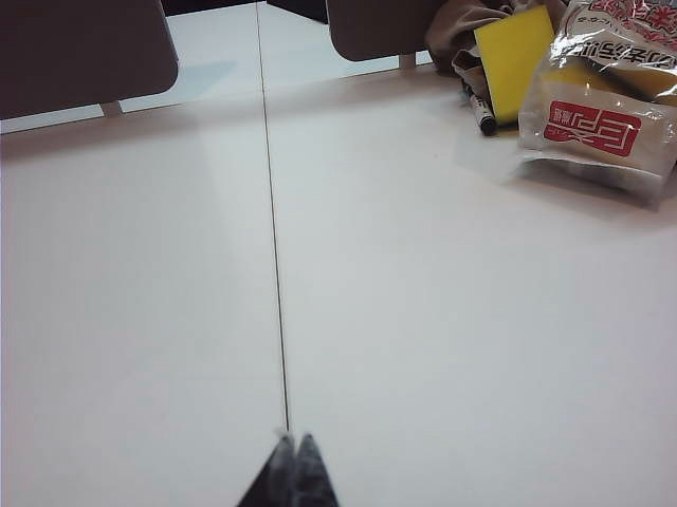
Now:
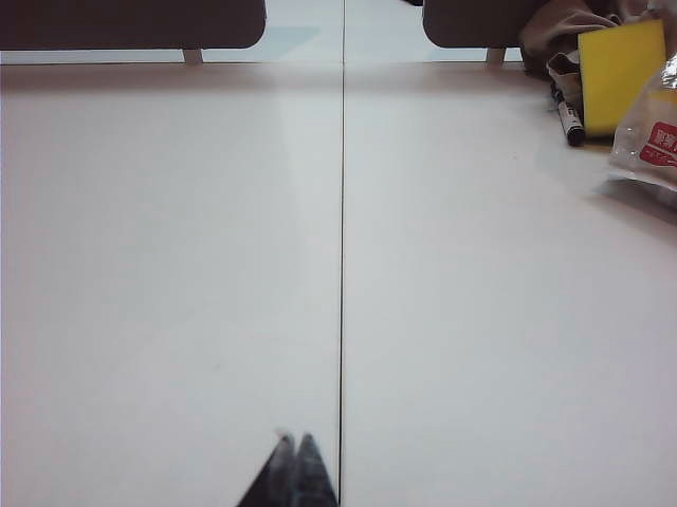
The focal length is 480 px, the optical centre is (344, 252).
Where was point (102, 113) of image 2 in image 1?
[24, 181]
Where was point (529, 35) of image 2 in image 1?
[433, 36]
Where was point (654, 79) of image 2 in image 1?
[543, 62]
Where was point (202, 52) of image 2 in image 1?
[120, 103]
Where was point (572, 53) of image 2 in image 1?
[474, 48]
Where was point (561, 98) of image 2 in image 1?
[470, 92]
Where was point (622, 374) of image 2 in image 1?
[552, 345]
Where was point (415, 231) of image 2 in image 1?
[346, 244]
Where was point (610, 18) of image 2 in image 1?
[503, 9]
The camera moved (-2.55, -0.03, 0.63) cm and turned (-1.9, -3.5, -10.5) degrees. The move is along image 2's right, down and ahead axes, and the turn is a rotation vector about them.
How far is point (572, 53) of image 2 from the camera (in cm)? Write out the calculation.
Match in image 1: (474, 48)
Lens distortion: small
With the camera's turn undone = (474, 48) rotated by (1.9, 3.5, 10.5) degrees = (546, 55)
Disparity in x = 546 - 572 = -26 px
Pixels from centre = 546 - 344 = 202 px
Depth = (focal length × move right - pixels from centre × move ahead) / disparity = (480 × (-2.55) - 202 × 0.63) / (-26) = (-1224 - 127.26) / (-26) = -1351.26 / (-26) = 52.0 cm
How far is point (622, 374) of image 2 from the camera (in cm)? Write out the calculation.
Match in image 1: (552, 345)
Lens distortion: small
With the camera's turn undone = (552, 345) rotated by (1.9, 3.5, 10.5) degrees = (566, 371)
Disparity in x = 566 - 622 = -56 px
Pixels from centre = 566 - 344 = 222 px
Depth = (focal length × move right - pixels from centre × move ahead) / disparity = (480 × (-2.55) - 222 × 0.63) / (-56) = (-1224 - 139.86) / (-56) = -1363.86 / (-56) = 24.4 cm
